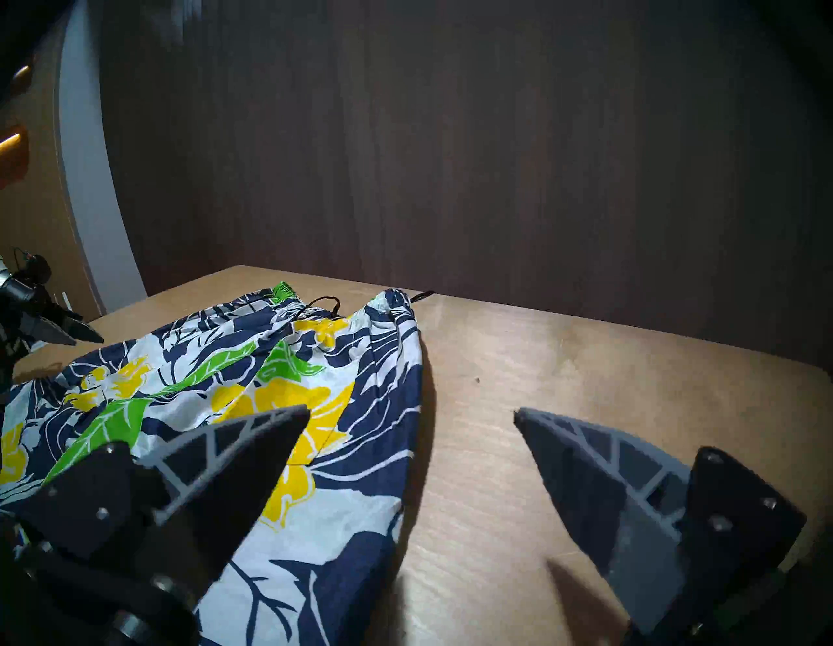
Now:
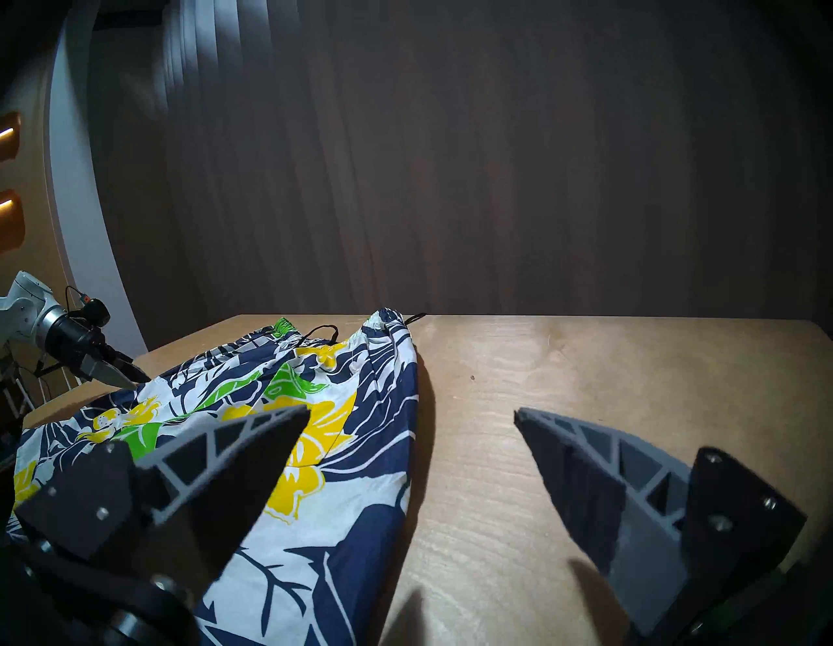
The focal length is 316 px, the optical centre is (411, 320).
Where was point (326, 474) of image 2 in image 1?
[316, 479]
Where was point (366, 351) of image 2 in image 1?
[368, 337]
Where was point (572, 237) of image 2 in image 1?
[595, 222]
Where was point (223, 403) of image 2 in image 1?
[213, 381]
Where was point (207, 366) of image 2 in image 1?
[201, 328]
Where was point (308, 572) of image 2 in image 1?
[294, 591]
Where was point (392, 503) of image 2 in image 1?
[384, 531]
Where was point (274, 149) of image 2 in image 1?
[289, 89]
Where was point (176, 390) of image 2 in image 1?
[167, 352]
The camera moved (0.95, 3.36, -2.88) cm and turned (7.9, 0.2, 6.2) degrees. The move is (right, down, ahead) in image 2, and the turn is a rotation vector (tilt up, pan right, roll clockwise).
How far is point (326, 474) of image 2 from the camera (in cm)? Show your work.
Same point in image 1: (316, 479)
Lens distortion: small
With the camera's turn undone = (316, 479) rotated by (-7.9, -0.2, -6.2) degrees = (328, 549)
Disparity in y = 549 - 474 = 75 px
Pixels from centre = 549 - 320 = 229 px
Depth = (focal length * move down - pixels from centre * move ahead) / disparity = (316 * 3.36 - 229 * (-2.88)) / 75 = (1061.76 - (-659.52)) / 75 = 1721.28 / 75 = 23.0 cm
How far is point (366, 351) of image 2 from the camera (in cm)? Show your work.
Same point in image 1: (368, 337)
Lens distortion: small
With the camera's turn undone = (368, 337) rotated by (-7.9, -0.2, -6.2) degrees = (371, 386)
Disparity in y = 386 - 351 = 35 px
Pixels from centre = 386 - 320 = 66 px
Depth = (focal length * move down - pixels from centre * move ahead) / disparity = (316 * 3.36 - 66 * (-2.88)) / 35 = (1061.76 - (-190.08)) / 35 = 1251.84 / 35 = 35.8 cm
